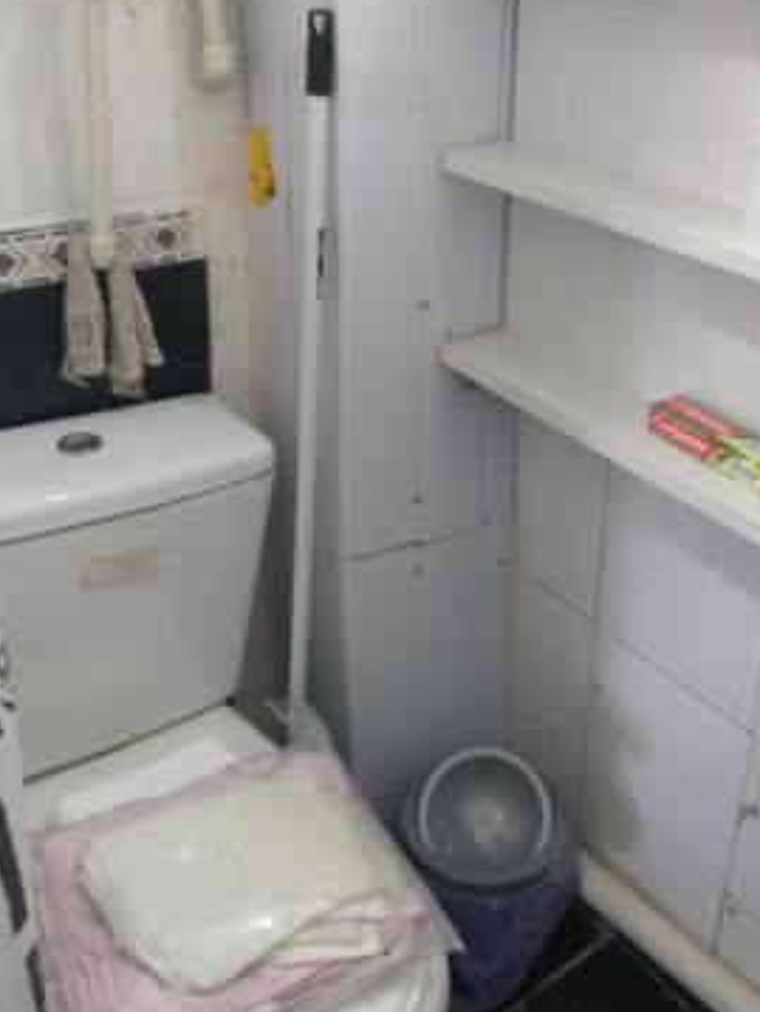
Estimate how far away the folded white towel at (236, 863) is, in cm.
122.4
